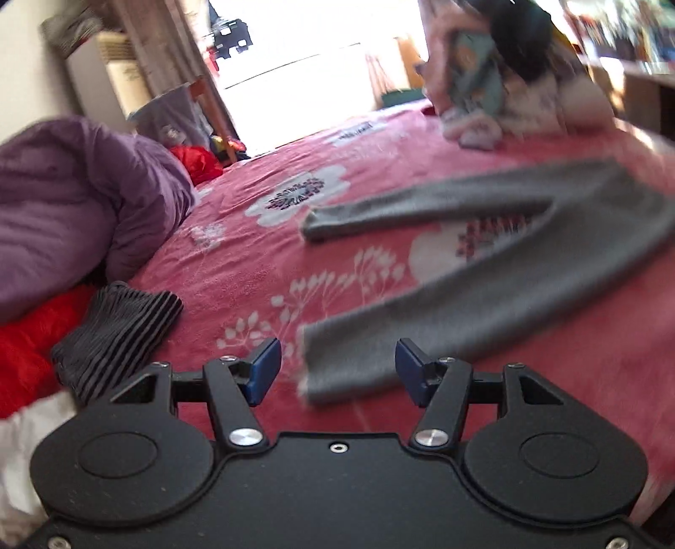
The distance from the camera to the striped dark garment at (118,333) is 29.5 cm.
The straight-line distance between the striped dark garment at (118,333) and the purple duvet at (80,202) is 40.1 cm.
From the viewpoint of this photo, the pink floral bedspread at (262,270) is 38.6 cm away.
Weighing the purple duvet at (80,202) against the surface at (183,222) for camera distance, the nearer is the purple duvet at (80,202).
